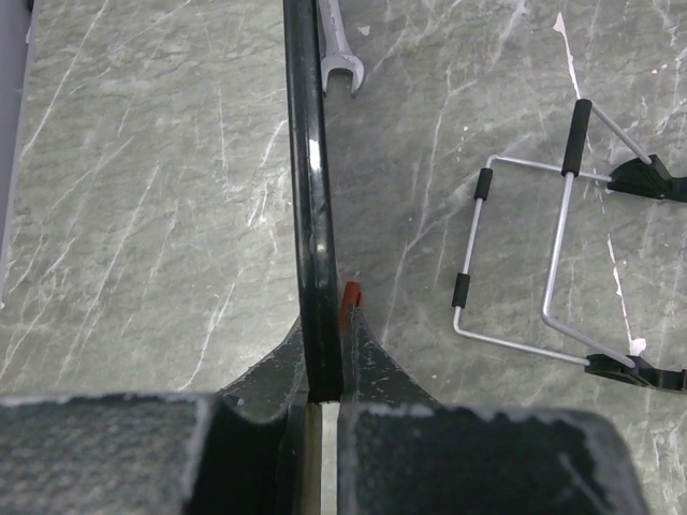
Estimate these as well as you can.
- the spot at pixel (579, 269) range from camera: 356 millimetres
- the spot at pixel (366, 96) camera range: 413 millimetres
- depth to the spot at pixel (232, 295): 379 millimetres
